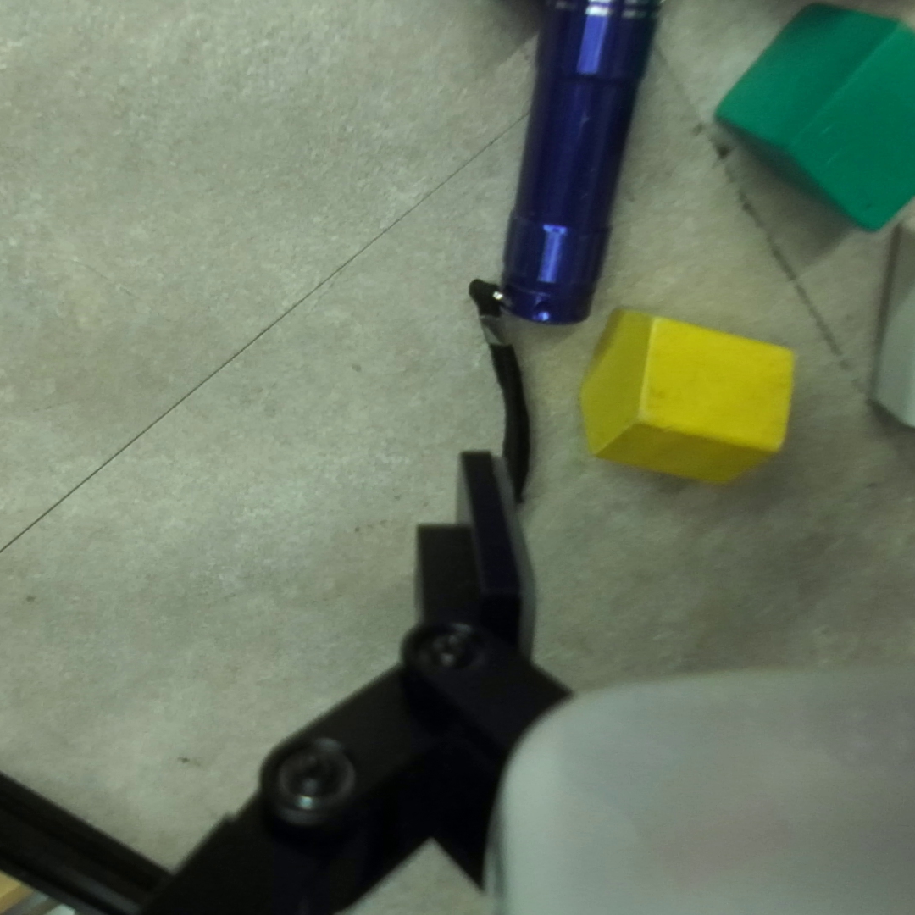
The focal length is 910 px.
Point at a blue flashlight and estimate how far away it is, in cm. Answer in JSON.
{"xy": [595, 49], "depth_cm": 19.2}
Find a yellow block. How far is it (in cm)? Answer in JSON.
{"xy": [684, 392], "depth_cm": 22.3}
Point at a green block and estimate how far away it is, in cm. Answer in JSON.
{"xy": [849, 106], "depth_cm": 18.5}
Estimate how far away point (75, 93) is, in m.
0.210
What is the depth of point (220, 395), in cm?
25.2
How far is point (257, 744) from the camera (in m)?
0.324
